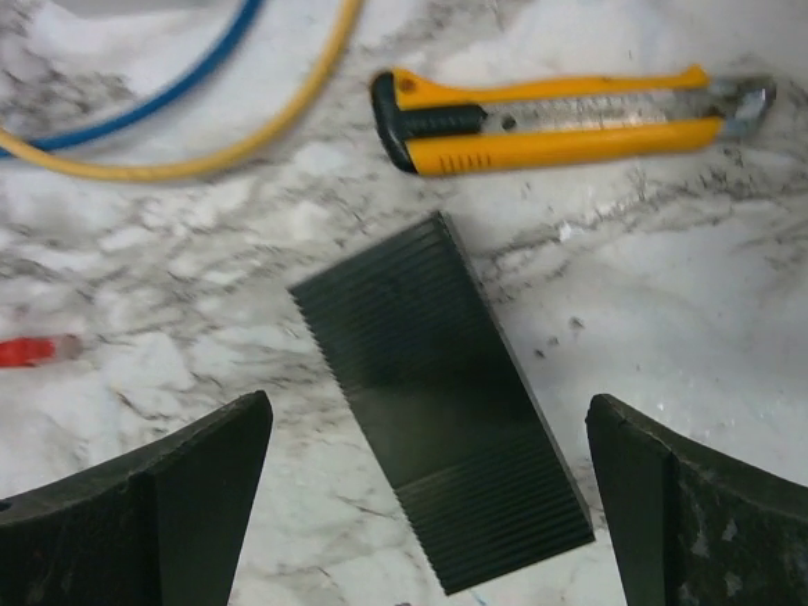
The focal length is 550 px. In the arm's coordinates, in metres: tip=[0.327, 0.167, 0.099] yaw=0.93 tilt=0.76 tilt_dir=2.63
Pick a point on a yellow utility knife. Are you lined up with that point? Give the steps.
Yellow utility knife: at (438, 131)
Where the gripper would land if lowered vertically: (452, 371)
Offset right in the image ≈ -0.004 m
Offset up in the image ≈ 0.088 m
Image right, in the arm's axes = (cos(yaw), sin(yaw)) = (cos(0.93), sin(0.93)) = (0.598, 0.802)
Image up, in the arm's axes = (-sin(yaw), cos(yaw)) = (-0.802, 0.598)
Move = offset right × image right + offset up × image up = -0.004 × (0.598, 0.802) + 0.088 × (-0.802, 0.598) = (-0.073, 0.049) m
Goal = tip + move = (0.327, 0.167) + (-0.073, 0.049) = (0.254, 0.216) m
Distance to move = √((-0.073)² + 0.049²) = 0.088 m
Lined up (within 0.02 m)? 0.088 ≥ 0.02, so no
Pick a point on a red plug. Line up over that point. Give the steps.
Red plug: at (22, 352)
Where the gripper would land if lowered vertically: (452, 371)
Offset right in the image ≈ -0.196 m
Offset up in the image ≈ 0.005 m
Image right, in the arm's axes = (cos(yaw), sin(yaw)) = (cos(0.93), sin(0.93)) = (0.598, 0.802)
Image up, in the arm's axes = (-sin(yaw), cos(yaw)) = (-0.802, 0.598)
Move = offset right × image right + offset up × image up = -0.196 × (0.598, 0.802) + 0.005 × (-0.802, 0.598) = (-0.121, -0.154) m
Goal = tip + move = (0.327, 0.167) + (-0.121, -0.154) = (0.206, 0.013) m
Distance to move = √((-0.121)² + (-0.154)²) = 0.196 m
Lined up before the move (within 0.02 m)? 0.196 ≥ 0.02, so no
